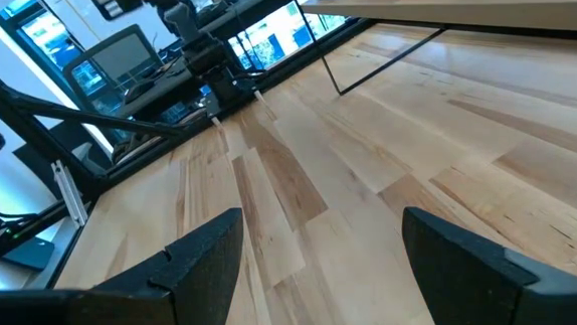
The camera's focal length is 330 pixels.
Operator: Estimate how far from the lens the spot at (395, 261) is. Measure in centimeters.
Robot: 24.4 cm
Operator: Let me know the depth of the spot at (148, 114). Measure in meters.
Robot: 1.057 m
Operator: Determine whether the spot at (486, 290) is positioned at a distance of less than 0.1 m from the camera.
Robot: yes
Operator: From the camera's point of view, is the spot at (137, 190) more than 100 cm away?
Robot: no
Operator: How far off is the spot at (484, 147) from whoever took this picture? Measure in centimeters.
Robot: 28.7 cm
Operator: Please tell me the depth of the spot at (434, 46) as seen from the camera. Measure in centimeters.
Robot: 49.3 cm
